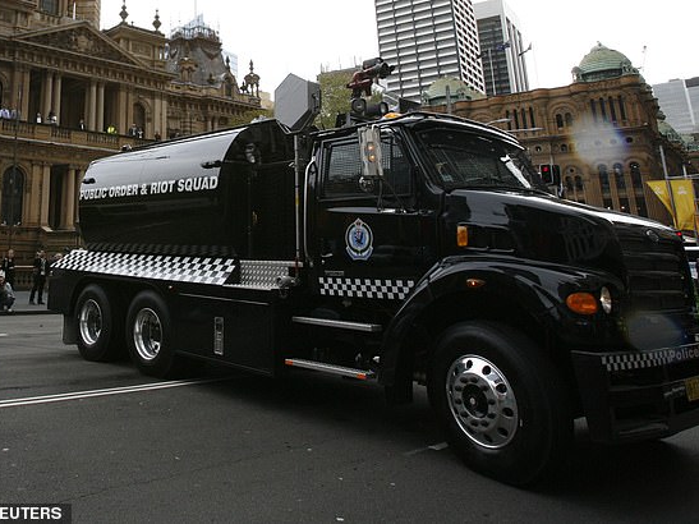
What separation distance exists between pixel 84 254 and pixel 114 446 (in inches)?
210

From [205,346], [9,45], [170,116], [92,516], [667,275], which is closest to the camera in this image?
[92,516]

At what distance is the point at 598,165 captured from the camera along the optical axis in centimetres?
6666

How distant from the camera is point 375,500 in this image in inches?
131

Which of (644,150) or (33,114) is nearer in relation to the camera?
(33,114)

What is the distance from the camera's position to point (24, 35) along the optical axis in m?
43.3

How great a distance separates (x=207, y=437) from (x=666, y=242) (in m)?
4.24

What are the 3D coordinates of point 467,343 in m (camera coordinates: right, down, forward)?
(0.89, 0.61, 3.82)

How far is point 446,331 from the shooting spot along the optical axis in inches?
159

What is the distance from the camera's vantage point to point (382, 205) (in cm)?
476

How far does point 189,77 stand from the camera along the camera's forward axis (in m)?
67.4

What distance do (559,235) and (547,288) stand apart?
0.44 meters

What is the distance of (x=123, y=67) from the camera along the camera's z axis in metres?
49.3

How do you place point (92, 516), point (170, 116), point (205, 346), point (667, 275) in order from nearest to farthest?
1. point (92, 516)
2. point (667, 275)
3. point (205, 346)
4. point (170, 116)

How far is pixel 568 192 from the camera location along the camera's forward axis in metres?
67.3

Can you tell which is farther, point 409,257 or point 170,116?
point 170,116

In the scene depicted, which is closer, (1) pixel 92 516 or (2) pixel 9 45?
(1) pixel 92 516

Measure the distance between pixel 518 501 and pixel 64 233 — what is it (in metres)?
42.1

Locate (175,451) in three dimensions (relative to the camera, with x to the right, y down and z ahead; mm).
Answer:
(-1422, 1557, 4247)

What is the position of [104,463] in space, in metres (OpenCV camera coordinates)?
(-1.88, 1.54, 3.99)

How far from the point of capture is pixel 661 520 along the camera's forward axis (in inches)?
117

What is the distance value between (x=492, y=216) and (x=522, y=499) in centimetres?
204

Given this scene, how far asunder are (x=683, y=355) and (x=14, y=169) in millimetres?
44419
